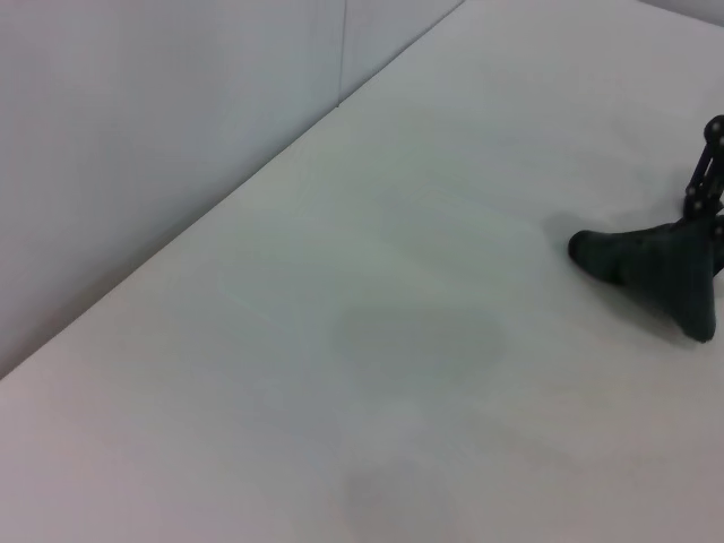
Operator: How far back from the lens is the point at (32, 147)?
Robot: 33.9 cm.
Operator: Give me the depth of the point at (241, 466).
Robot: The point at (241, 466) sits about 34.9 cm away.
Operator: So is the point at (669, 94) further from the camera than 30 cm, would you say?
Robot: yes
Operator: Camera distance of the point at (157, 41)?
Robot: Its depth is about 37.6 cm.
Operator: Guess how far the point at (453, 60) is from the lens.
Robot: Its depth is about 64.2 cm.
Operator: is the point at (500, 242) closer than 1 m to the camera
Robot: yes
